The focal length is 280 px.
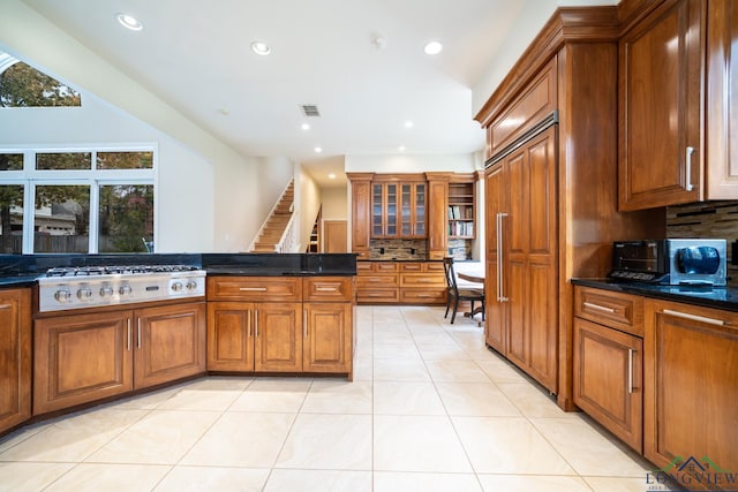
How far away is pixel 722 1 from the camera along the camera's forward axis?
1298 millimetres

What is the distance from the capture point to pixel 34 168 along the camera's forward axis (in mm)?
5035

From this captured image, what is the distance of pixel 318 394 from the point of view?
2133mm

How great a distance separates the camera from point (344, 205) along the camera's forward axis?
9.41 metres

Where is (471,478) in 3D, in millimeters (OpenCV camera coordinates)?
(489, 1116, 1340)

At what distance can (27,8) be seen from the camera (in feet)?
7.13

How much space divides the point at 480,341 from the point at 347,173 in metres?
3.91

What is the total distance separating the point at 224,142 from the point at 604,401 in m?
6.14

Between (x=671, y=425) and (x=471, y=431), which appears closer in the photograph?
(x=671, y=425)

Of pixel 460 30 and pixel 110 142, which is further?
pixel 110 142

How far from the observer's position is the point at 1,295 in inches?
62.3

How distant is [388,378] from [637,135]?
2438 mm

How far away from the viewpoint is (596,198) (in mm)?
1862

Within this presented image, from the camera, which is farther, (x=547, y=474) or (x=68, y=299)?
(x=68, y=299)

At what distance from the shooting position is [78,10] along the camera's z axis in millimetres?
2215

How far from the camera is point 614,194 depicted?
1858mm

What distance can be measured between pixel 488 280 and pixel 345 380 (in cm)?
184

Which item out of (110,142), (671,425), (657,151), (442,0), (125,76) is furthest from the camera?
(110,142)

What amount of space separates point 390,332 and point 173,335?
242cm

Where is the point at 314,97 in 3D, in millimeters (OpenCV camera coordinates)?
(-696, -1890, 3553)

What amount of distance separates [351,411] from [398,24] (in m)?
3.04

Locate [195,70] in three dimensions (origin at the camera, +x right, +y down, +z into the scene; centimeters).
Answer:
(-186, -188, 300)

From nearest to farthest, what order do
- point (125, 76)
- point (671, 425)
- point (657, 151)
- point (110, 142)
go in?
1. point (671, 425)
2. point (657, 151)
3. point (125, 76)
4. point (110, 142)
